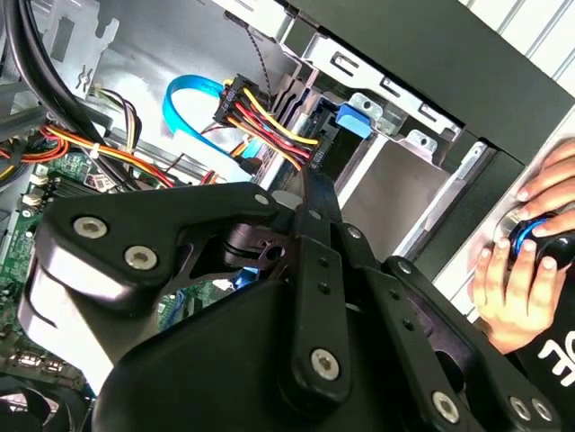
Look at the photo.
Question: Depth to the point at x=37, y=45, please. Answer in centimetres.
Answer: Roughly 16.5 centimetres from the viewpoint.

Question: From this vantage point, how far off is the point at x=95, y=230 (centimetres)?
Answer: The camera is 7.1 centimetres from the point at x=95, y=230.

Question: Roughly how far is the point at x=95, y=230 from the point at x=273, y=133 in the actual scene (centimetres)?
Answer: 10.9 centimetres

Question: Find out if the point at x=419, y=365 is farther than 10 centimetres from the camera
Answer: No.

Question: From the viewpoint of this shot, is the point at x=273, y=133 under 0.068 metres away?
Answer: No.

